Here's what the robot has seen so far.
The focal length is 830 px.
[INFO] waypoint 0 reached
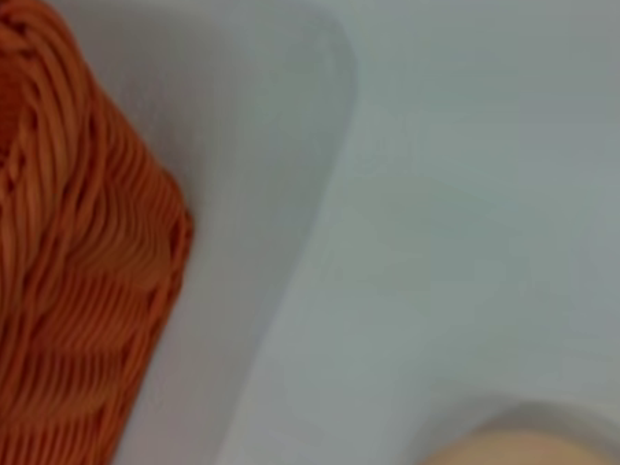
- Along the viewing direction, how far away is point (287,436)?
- 285 mm
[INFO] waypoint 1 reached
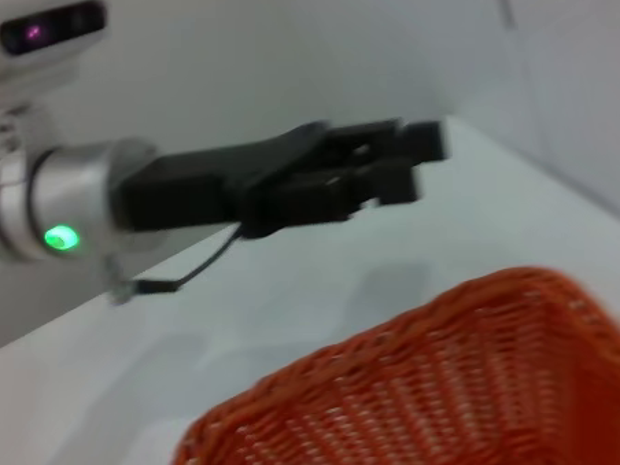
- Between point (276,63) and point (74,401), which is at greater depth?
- point (276,63)
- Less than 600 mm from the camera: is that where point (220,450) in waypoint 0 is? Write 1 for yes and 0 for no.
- 1
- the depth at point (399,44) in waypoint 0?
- 293 mm
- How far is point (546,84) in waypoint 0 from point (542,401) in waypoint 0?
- 102 mm
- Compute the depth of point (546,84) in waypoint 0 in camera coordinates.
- 271 mm
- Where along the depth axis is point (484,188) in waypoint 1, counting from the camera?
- 651 mm
